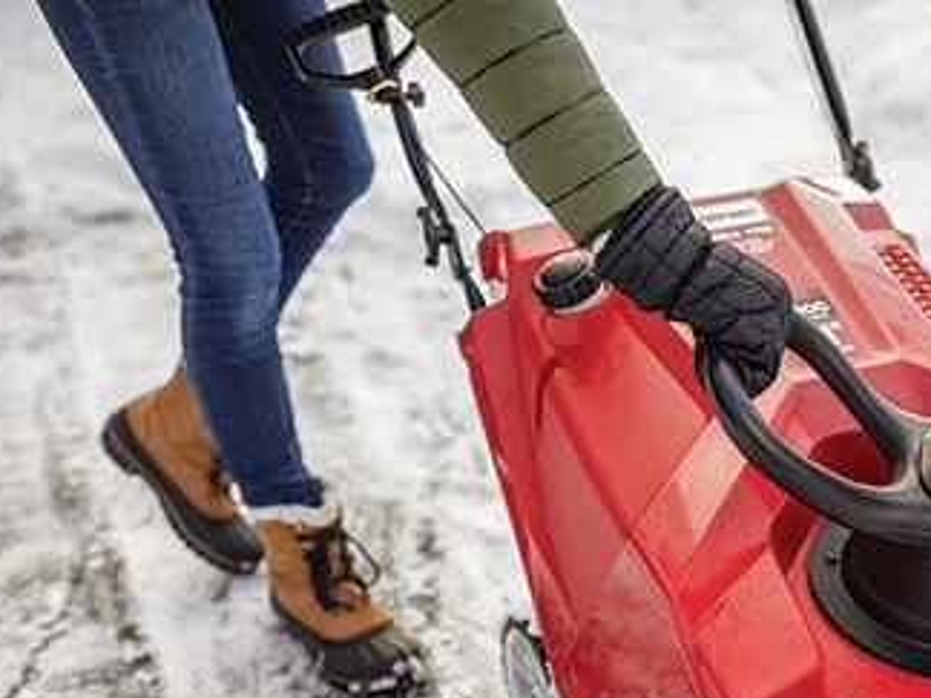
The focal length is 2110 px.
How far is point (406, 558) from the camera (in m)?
2.73
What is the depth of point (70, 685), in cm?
253.1
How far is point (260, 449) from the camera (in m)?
2.38
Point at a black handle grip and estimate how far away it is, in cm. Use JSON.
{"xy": [800, 466], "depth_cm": 169.6}
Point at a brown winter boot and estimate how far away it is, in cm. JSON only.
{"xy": [182, 472], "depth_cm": 265.0}
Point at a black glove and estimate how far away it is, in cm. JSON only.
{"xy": [699, 285], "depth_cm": 170.2}
